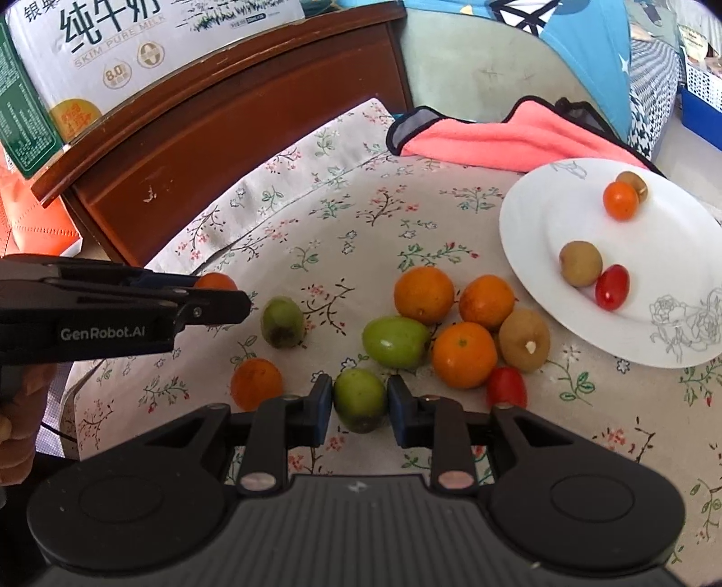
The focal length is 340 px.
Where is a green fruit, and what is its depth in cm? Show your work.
Location: (395, 341)
Edge pixels: (362, 335), (427, 348)
Span in the image = √((427 - 362)² + (348 - 335)²) = 66 px
Actual span ≈ 3.5 cm
Distance from the camera = focal length · actual span / span in the image = 340 · 3.5 / 66 = 18.0 cm
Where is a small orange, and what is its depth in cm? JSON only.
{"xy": [465, 357], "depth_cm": 14.7}
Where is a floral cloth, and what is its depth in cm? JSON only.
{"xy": [327, 223], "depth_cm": 28.3}
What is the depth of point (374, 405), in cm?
13.1
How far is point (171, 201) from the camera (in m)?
0.300
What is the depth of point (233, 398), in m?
0.178
